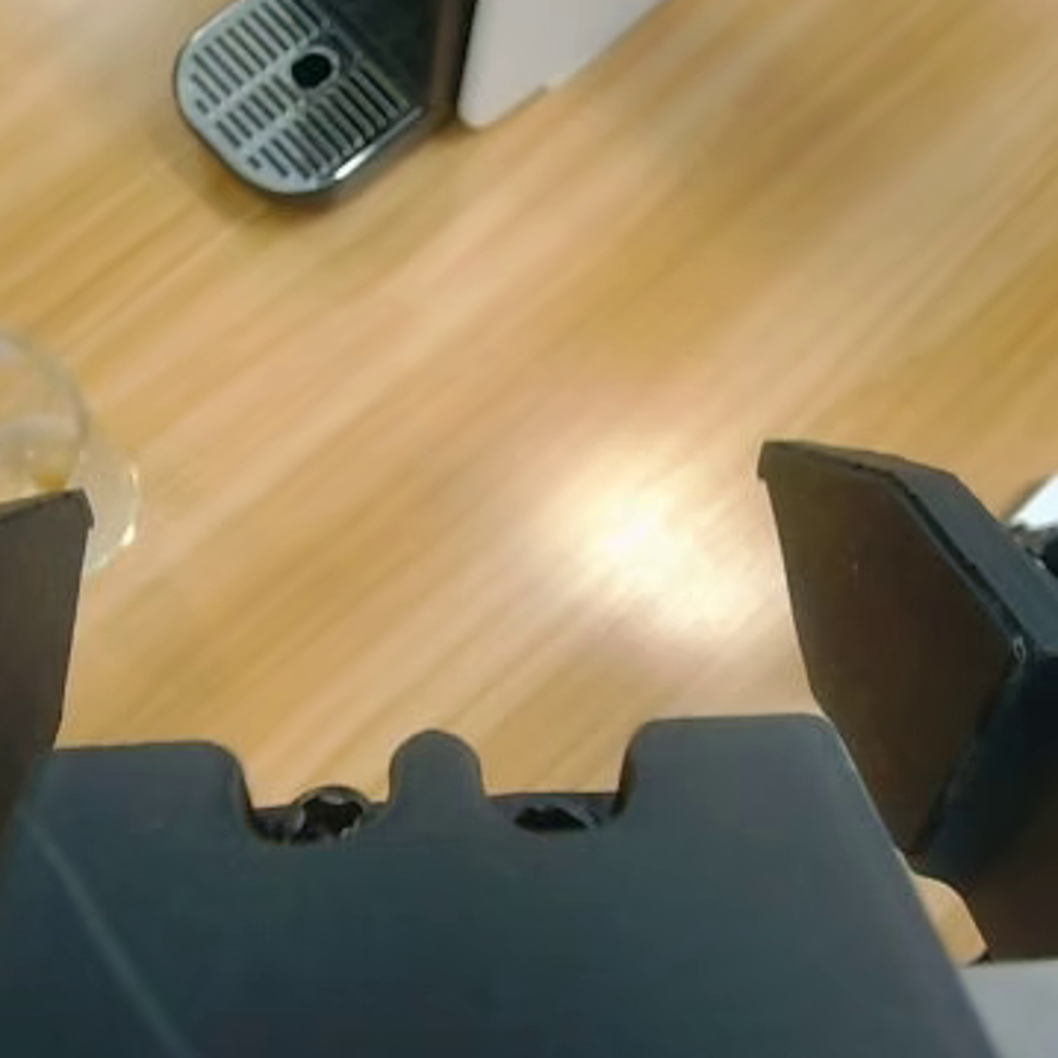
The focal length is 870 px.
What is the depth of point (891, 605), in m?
0.095
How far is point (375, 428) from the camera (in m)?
0.348
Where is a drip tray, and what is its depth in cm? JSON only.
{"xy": [275, 83], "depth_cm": 33.8}
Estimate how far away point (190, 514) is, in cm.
33.6
